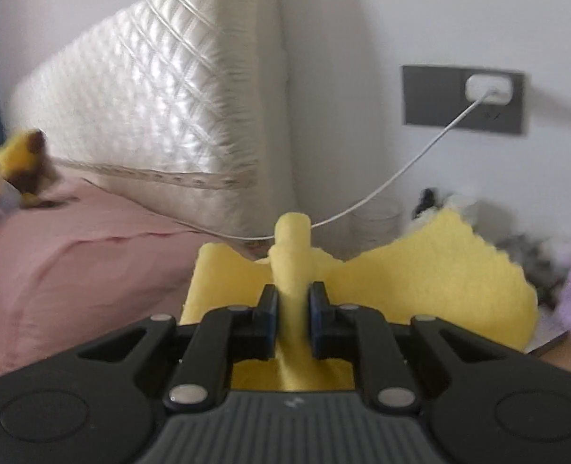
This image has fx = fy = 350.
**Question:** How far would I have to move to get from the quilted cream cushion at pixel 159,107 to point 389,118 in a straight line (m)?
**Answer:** 0.366 m

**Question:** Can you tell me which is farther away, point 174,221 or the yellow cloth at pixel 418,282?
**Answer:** point 174,221

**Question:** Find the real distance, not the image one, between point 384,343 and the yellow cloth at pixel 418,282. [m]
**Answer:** 0.072 m

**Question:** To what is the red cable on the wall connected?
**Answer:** The cable is white rather than red, and it is connected to a white plug on the dark wall panel.

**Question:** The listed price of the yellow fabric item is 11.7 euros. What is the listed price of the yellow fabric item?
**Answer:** The listed price of the yellow fabric item is 11.7 euros.

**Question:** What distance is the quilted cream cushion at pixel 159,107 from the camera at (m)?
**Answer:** 0.538 m

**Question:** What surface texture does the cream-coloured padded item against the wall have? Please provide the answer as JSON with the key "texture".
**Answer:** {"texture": "quilted"}

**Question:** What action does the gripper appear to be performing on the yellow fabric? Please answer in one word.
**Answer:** Grasping

